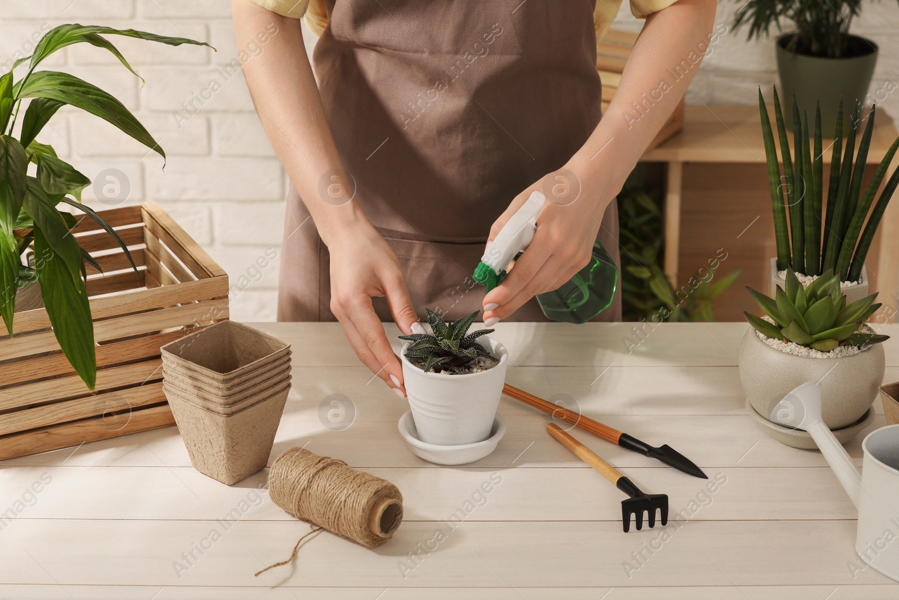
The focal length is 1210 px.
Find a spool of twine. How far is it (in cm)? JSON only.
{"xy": [334, 499], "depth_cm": 90.1}
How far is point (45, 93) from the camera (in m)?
0.966
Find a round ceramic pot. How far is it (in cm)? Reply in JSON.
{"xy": [797, 370], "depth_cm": 99.3}
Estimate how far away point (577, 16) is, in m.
1.193
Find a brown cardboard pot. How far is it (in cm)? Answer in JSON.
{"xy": [225, 351], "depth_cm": 101.9}
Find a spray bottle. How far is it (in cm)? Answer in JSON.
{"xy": [573, 291], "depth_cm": 123.9}
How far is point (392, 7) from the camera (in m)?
1.167
